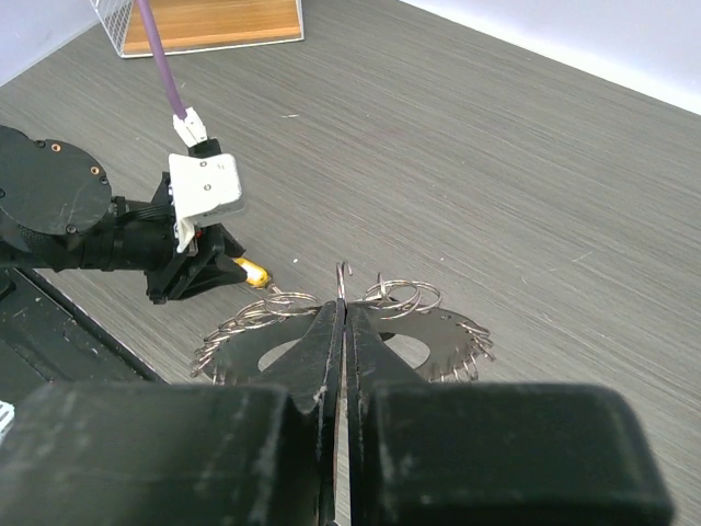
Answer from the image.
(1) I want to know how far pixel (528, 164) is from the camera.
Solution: Maybe 56.9 centimeters.
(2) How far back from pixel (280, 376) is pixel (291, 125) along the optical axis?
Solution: Just about 52.9 centimeters.
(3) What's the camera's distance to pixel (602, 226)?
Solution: The depth is 52.1 centimeters.
